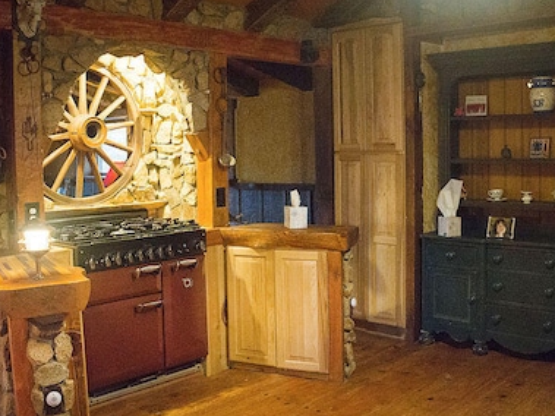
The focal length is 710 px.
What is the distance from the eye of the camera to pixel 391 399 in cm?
439

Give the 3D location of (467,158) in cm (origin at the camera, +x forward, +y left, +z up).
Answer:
(551, -147, 38)

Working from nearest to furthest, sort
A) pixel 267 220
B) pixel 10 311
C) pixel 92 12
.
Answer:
pixel 10 311 → pixel 92 12 → pixel 267 220

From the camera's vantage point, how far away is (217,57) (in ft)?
17.0

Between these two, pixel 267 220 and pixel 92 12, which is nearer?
pixel 92 12

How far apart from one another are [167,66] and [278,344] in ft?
6.83

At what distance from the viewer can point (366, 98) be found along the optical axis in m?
5.66

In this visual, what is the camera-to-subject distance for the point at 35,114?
161 inches

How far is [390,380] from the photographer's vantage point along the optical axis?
4.73 metres

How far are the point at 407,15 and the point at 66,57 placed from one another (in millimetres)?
2621

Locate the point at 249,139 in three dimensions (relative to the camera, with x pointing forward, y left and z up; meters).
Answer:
(7.75, 0.31, 0.75)

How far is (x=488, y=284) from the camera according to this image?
520 cm

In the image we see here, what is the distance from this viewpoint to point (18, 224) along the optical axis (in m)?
4.08

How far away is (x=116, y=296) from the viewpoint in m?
4.33

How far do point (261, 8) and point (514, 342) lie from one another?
3051mm

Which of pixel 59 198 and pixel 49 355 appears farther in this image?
pixel 59 198

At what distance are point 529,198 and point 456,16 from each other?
1445 mm

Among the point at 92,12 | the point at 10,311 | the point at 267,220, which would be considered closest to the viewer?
the point at 10,311

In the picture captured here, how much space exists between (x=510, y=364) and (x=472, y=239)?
0.90m

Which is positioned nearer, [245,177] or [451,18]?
[451,18]

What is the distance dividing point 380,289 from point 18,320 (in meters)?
3.39

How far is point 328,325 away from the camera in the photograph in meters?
4.65

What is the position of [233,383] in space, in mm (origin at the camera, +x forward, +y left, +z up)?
(4739, 294, -1159)
